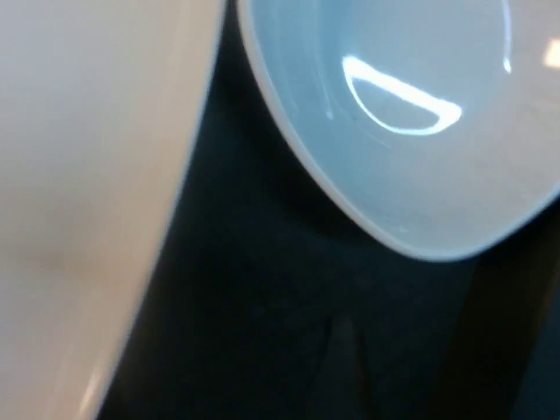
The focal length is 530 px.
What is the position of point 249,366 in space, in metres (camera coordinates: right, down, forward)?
(-0.011, 0.058, 0.194)

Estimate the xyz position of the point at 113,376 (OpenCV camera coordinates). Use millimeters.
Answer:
(-56, 57, 180)

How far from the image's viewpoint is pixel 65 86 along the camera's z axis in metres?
0.163

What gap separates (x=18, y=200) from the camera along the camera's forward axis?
165mm

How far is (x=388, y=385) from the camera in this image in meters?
0.213

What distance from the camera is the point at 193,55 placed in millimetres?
168

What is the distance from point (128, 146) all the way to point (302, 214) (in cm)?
6.4

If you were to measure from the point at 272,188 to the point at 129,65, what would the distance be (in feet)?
0.199

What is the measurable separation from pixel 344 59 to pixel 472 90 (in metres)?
0.053

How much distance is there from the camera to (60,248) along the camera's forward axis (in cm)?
17.0

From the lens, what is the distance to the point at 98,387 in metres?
0.179

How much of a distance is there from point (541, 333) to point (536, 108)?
0.083 meters

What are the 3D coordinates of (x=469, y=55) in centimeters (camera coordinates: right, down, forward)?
(7.0, -5.7, 19.5)

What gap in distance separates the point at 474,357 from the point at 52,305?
15.9 centimetres

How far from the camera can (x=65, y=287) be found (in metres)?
0.172

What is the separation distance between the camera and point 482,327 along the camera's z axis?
8.30 inches

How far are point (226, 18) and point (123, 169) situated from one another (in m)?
0.058

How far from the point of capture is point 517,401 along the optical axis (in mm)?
196
